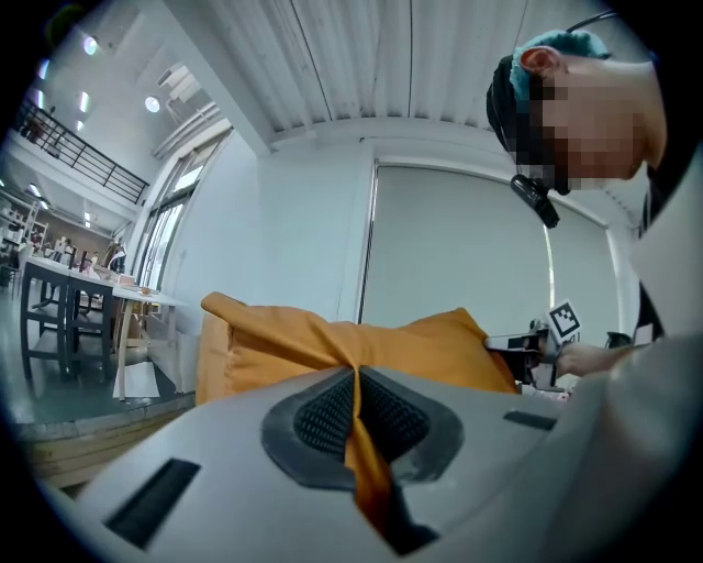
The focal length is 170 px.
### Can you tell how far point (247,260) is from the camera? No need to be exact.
roughly 1.17 m

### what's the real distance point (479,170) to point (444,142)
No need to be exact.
roughly 0.45 m

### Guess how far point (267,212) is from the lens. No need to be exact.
roughly 1.23 m

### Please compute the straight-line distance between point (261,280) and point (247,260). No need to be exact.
roughly 0.24 m

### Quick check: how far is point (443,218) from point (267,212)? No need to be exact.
roughly 1.44 m

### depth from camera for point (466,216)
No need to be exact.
roughly 1.16 m

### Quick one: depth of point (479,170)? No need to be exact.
roughly 1.18 m

